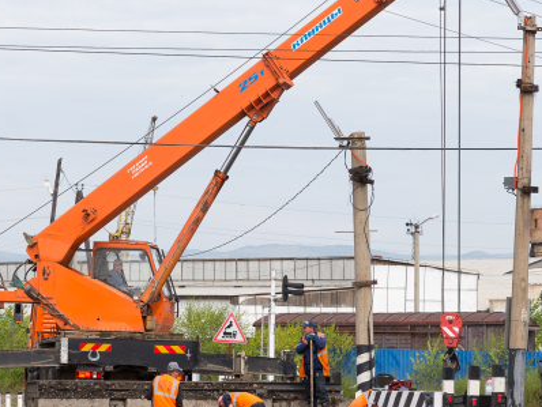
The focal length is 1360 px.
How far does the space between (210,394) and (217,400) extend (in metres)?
0.17

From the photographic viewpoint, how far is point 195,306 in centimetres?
7486

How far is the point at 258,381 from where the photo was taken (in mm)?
25825

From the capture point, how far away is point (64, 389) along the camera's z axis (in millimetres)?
23140

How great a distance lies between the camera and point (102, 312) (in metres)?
24.3

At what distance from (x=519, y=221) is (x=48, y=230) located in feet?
26.9

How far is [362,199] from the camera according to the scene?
28.4 m

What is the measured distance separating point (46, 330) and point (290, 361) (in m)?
5.16

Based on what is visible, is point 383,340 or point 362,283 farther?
point 383,340

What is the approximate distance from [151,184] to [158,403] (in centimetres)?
453

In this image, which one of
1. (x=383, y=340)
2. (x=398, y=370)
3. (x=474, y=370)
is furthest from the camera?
(x=383, y=340)

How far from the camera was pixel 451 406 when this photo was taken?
21.4m

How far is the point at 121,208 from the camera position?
24255mm

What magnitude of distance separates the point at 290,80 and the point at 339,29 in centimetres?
124

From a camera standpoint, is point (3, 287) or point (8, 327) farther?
point (8, 327)

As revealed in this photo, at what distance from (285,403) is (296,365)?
66.1 inches

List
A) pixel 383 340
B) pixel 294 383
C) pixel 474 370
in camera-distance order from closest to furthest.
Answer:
pixel 474 370, pixel 294 383, pixel 383 340

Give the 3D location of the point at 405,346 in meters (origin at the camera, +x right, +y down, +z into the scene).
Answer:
(6.09, 6.50, 62.36)

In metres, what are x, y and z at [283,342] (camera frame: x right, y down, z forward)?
(0.53, 5.81, 57.04)

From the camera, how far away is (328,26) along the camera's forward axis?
2379 cm

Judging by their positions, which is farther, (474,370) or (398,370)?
(398,370)

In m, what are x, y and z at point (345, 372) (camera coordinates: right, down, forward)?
(2.77, 6.32, 51.20)

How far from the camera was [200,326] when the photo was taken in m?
58.1
